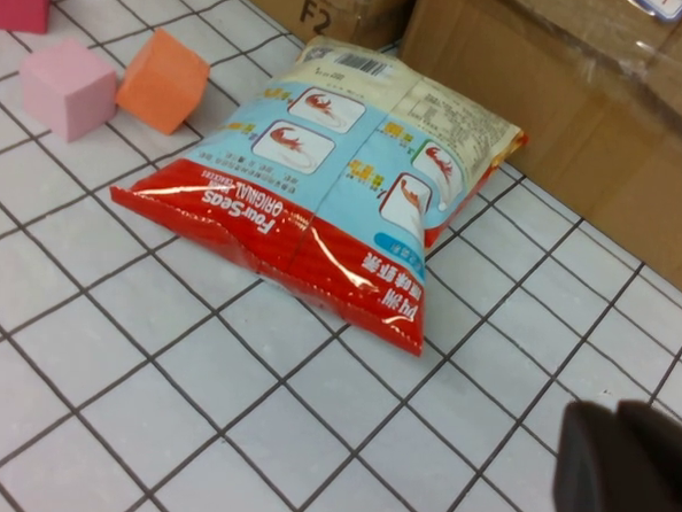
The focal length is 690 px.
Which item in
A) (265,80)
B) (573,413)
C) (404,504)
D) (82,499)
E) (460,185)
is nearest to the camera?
(573,413)

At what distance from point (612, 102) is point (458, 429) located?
211 millimetres

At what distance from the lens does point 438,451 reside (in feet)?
1.09

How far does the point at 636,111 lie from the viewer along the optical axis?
1.322ft

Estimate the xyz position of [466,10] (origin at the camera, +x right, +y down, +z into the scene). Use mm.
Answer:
(79, -154, 443)

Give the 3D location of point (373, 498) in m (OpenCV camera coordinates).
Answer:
(0.015, 0.108, 0.310)

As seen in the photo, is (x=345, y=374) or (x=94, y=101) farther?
(x=94, y=101)

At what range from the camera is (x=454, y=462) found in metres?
0.33

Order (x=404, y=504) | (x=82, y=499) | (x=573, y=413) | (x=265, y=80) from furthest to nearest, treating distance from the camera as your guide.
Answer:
(x=265, y=80)
(x=404, y=504)
(x=82, y=499)
(x=573, y=413)

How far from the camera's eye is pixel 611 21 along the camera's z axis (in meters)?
0.38

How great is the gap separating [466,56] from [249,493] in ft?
1.02

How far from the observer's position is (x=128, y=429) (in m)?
0.30

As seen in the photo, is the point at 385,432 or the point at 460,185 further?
the point at 460,185

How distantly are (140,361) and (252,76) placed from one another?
0.740 feet

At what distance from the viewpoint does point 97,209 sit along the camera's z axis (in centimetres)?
36.1

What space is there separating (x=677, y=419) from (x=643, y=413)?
1.049ft

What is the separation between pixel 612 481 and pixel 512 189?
39.5 centimetres

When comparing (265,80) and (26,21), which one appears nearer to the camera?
(26,21)

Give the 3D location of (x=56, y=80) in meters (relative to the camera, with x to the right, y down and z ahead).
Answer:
(-0.146, -0.090, 0.362)

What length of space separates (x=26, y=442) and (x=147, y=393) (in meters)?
0.05

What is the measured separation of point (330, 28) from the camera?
485 millimetres

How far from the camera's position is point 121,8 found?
467 mm

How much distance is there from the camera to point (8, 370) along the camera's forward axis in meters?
0.30
